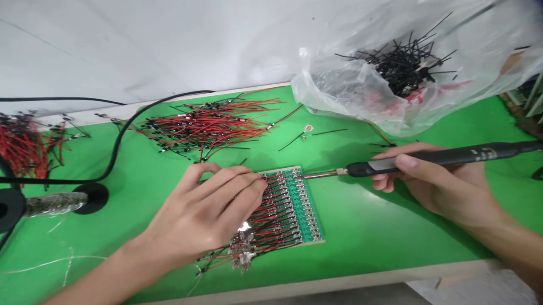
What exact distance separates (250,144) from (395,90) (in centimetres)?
24.0

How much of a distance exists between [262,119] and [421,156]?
0.652ft

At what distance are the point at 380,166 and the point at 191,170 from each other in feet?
0.617

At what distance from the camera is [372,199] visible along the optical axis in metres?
0.185

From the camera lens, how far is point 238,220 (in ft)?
0.359

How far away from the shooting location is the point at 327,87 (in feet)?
0.564

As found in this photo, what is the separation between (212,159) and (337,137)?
19.5 cm

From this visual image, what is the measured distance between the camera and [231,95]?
0.222 meters

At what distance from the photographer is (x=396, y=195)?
0.186m

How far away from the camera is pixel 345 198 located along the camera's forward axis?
0.187m

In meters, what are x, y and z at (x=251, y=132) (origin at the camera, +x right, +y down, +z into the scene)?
(-0.031, -0.042, 0.207)

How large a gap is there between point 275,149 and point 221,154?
0.083m

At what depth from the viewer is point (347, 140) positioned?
20.5 cm

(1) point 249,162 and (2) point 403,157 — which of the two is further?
(1) point 249,162

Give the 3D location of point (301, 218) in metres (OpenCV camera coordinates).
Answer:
(0.039, 0.112, 0.175)

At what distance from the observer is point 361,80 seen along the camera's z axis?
0.158 metres

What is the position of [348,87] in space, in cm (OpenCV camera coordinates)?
(9.3, -10.5, 16.3)

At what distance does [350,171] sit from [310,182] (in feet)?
0.196

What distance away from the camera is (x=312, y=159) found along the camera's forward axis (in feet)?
0.660
